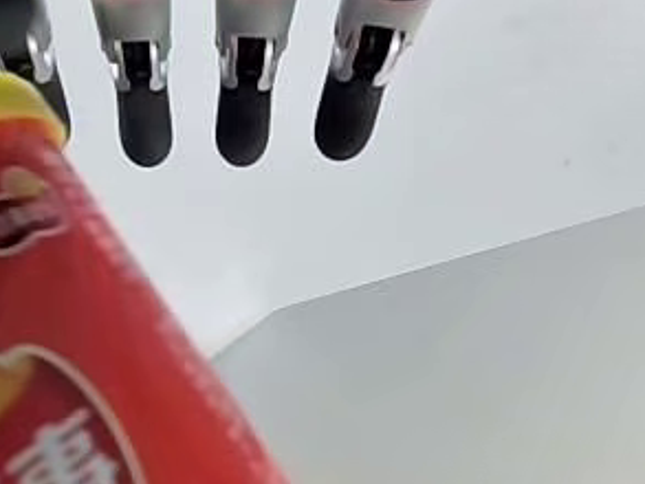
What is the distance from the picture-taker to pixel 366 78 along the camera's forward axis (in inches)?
5.86

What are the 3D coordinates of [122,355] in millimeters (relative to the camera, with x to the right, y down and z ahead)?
(-24, 13, 79)

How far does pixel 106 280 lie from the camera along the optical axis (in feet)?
0.266

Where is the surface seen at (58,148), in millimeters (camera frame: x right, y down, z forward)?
(-35, -13, 88)

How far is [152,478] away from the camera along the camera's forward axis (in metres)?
0.076

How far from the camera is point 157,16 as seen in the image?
13.7 centimetres

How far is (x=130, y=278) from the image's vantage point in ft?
0.271

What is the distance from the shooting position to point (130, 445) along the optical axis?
3.02 inches

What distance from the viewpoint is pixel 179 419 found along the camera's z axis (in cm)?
7.9

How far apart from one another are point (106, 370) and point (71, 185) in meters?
0.024

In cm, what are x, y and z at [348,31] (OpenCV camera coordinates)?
(0.4, -4.1, 14.1)

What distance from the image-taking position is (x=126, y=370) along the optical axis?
0.079m

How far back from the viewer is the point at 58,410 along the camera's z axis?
76 millimetres
